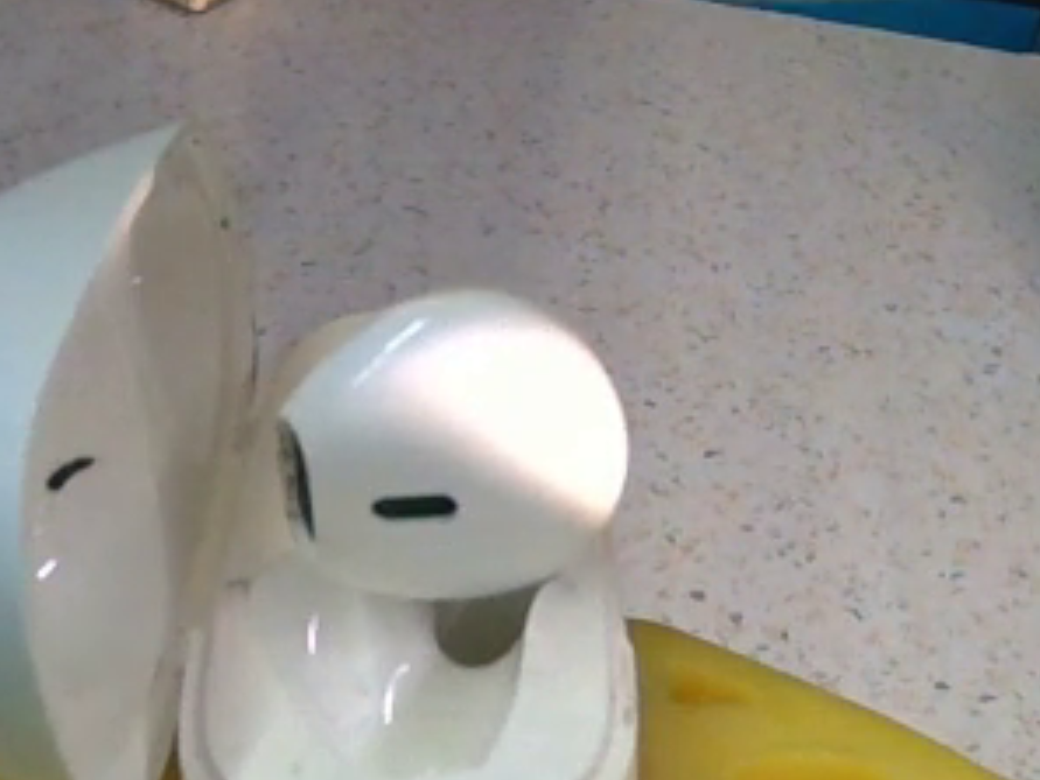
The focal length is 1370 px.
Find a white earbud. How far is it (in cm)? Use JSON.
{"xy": [453, 431], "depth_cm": 6.0}
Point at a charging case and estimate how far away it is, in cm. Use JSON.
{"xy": [64, 571], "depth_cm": 5.3}
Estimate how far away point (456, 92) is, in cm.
51.8
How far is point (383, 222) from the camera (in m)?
0.444
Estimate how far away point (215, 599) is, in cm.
6.4
